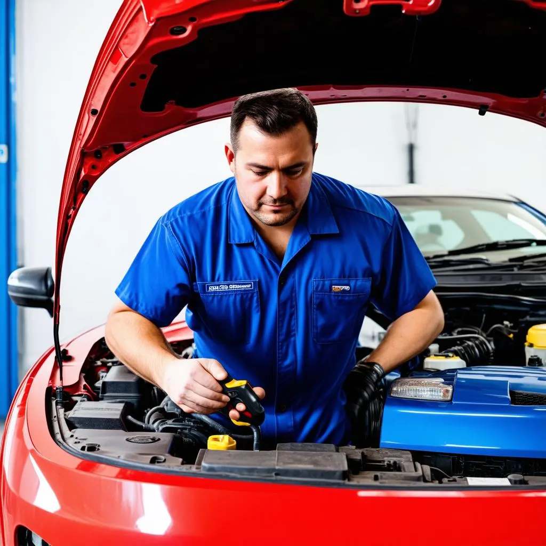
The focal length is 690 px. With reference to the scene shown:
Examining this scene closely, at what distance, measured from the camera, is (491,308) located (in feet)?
8.62

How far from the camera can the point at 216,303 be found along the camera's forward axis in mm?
1793

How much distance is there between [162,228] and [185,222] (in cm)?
6

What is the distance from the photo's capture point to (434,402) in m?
1.56

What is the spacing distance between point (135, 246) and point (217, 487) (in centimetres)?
390

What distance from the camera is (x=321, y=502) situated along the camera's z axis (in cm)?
117

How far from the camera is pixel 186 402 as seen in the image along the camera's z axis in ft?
4.76

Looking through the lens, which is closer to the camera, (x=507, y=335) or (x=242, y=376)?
(x=242, y=376)

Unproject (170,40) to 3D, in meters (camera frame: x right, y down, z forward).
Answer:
(-0.18, -0.42, 1.23)

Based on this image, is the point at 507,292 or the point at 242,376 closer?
the point at 242,376

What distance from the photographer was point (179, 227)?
5.98 feet

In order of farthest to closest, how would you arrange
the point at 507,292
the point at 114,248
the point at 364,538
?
the point at 114,248, the point at 507,292, the point at 364,538

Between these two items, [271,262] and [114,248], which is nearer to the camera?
[271,262]

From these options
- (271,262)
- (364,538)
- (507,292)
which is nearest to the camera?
(364,538)

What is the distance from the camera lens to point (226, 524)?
1.17m

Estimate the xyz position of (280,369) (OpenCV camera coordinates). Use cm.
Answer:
(2, 25, 179)

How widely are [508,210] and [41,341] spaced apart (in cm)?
327

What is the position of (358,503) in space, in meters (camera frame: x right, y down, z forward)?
(0.15, 0.39, 1.17)

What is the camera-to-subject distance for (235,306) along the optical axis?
178 centimetres

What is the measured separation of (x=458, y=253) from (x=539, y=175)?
3.26 meters

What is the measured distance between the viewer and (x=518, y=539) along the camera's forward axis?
1.14 m

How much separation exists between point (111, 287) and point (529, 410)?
3.92 meters

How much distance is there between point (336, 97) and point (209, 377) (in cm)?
81
